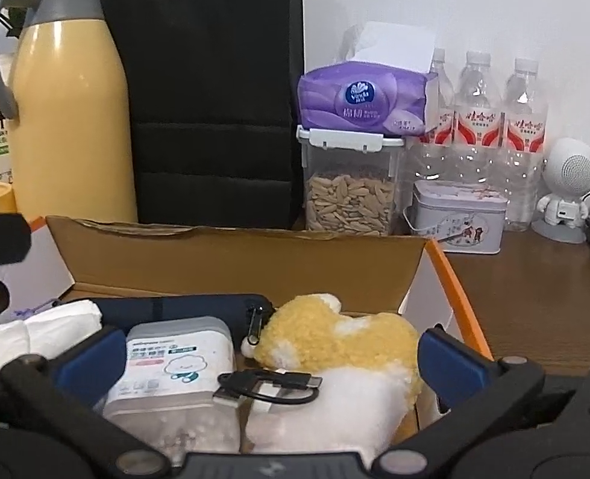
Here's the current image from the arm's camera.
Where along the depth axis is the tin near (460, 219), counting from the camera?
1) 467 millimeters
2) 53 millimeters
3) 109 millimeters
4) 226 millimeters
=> 1
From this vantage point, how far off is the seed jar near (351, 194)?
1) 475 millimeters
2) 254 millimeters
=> 1
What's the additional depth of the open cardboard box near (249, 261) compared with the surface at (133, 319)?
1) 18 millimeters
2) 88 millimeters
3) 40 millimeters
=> 2
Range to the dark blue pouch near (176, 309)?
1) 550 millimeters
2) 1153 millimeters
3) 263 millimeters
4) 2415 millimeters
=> 3
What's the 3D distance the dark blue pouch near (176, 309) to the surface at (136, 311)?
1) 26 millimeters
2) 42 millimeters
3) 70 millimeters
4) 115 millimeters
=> 1
